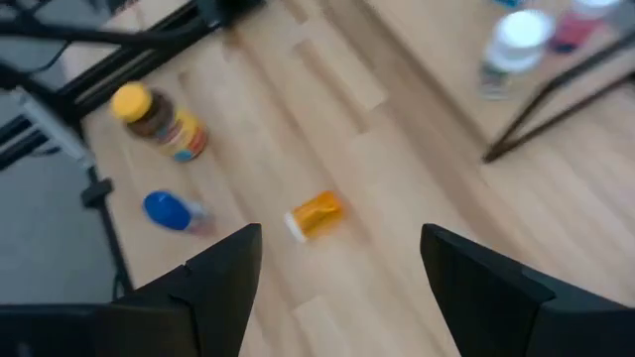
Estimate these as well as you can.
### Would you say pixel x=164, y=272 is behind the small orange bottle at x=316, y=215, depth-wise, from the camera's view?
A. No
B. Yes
B. Yes

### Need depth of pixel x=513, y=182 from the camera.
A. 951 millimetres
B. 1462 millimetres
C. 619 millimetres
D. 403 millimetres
D. 403 millimetres

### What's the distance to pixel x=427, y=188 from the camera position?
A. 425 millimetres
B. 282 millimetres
A. 425 millimetres

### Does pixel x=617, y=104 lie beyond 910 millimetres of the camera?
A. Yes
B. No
B. No

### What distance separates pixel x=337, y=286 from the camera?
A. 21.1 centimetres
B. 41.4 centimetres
B. 41.4 centimetres

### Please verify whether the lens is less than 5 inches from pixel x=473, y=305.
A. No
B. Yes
B. Yes

